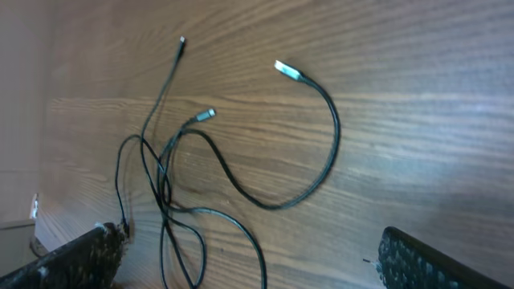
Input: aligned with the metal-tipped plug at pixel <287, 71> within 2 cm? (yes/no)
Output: No.
